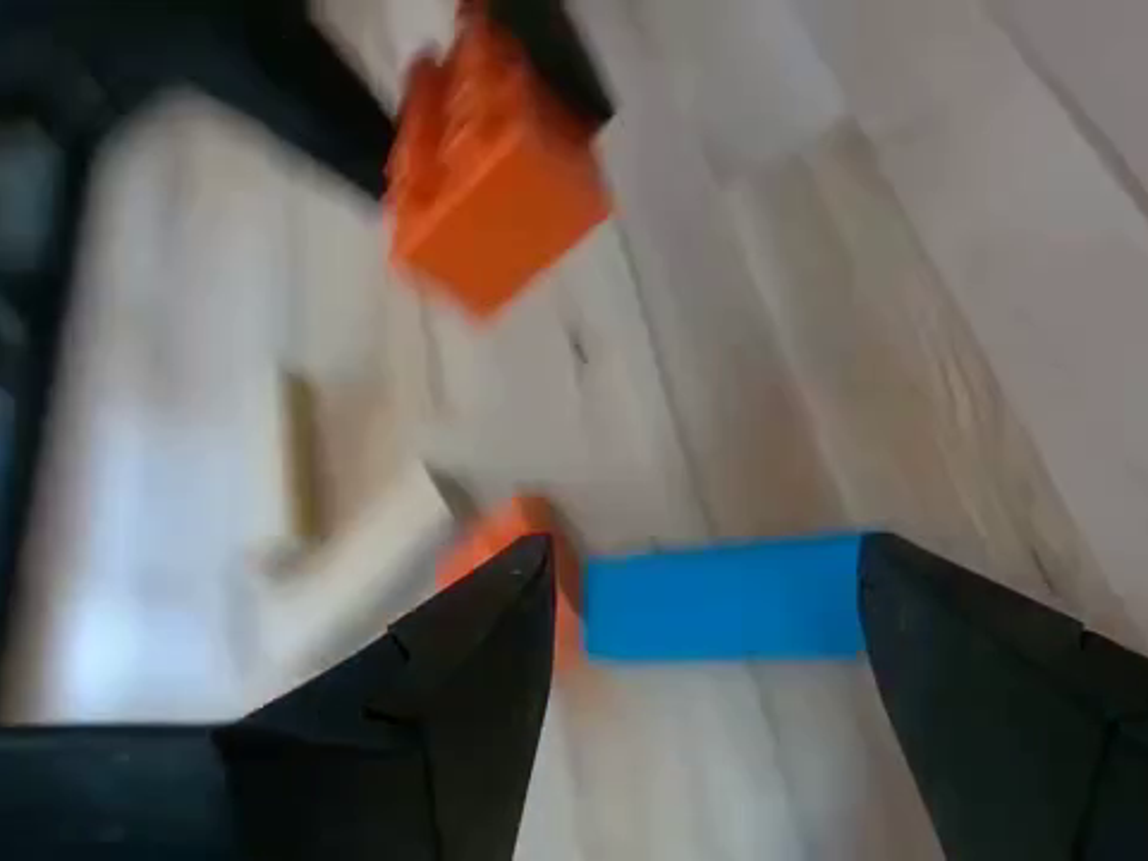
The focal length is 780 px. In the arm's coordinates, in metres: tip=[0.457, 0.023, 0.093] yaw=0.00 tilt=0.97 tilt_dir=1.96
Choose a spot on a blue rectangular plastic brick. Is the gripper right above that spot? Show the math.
Blue rectangular plastic brick: pixel (723, 599)
Going straight down, the gripper lands at: (857, 679)
Offset right in the picture ≈ -0.023 m
Offset up in the picture ≈ 0.017 m
Picture right, in the arm's axes = (cos(yaw), sin(yaw)) = (cos(0.00), sin(0.00)) = (1.000, 0.000)
Picture up, in the arm's axes = (-sin(yaw), cos(yaw)) = (0.000, 1.000)
Move = offset right × picture right + offset up × picture up = -0.023 × (1.000, 0.000) + 0.017 × (0.000, 1.000) = (-0.023, 0.017) m
Target = tip + move = (0.457, 0.023) + (-0.023, 0.017) = (0.434, 0.040) m
Length of the move = √((-0.023)² + 0.017²) = 0.029 m
Lined up (within 0.02 m)? 0.029 ≥ 0.02, so no
